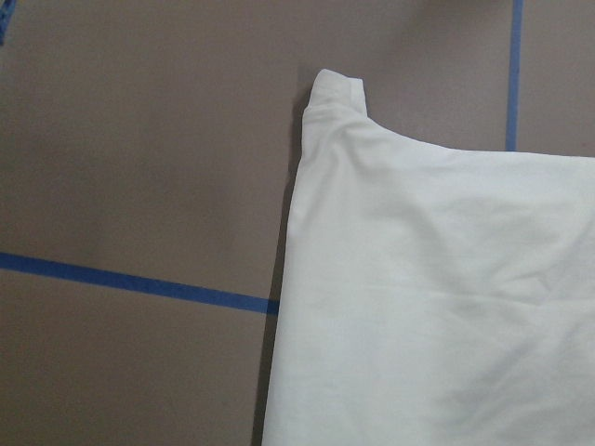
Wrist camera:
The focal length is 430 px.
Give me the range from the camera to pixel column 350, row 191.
Looks like 32.0 centimeters.
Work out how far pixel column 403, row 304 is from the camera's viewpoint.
About 31.2 centimeters.
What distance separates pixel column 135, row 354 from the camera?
Estimated at 27.2 centimeters.
